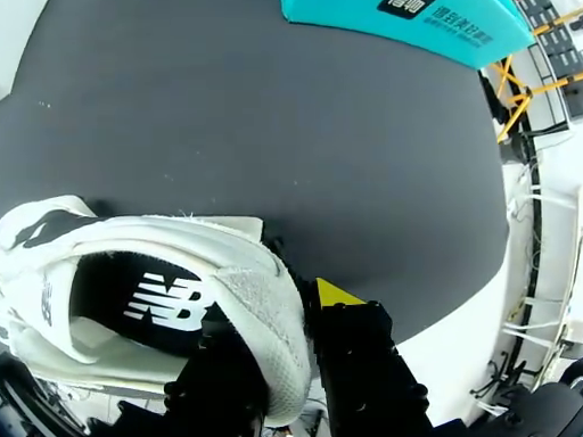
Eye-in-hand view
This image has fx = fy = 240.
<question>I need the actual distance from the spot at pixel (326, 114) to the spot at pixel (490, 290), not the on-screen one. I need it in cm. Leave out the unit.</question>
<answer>45.5</answer>
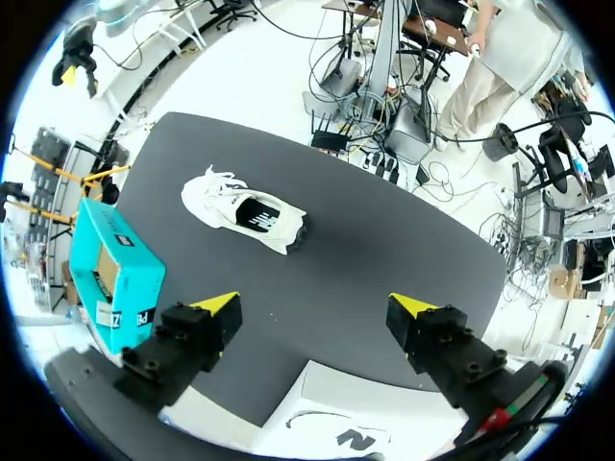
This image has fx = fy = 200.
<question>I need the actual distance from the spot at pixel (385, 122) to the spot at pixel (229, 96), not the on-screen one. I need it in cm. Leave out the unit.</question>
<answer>133.3</answer>
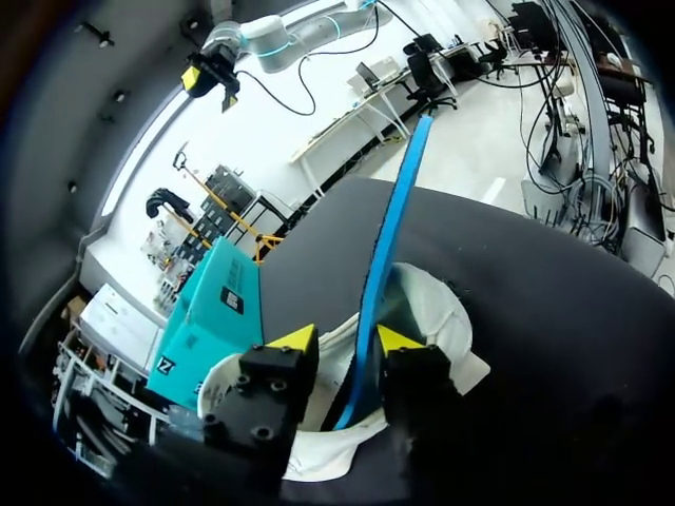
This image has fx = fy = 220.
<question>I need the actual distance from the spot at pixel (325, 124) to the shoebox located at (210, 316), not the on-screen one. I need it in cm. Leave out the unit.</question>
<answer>293.7</answer>
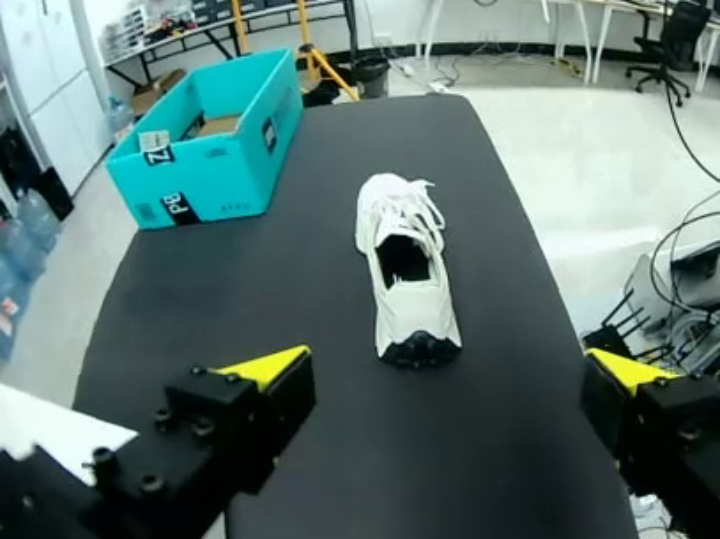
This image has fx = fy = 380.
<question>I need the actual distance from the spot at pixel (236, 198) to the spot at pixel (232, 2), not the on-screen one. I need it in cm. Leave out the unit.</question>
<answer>252.3</answer>
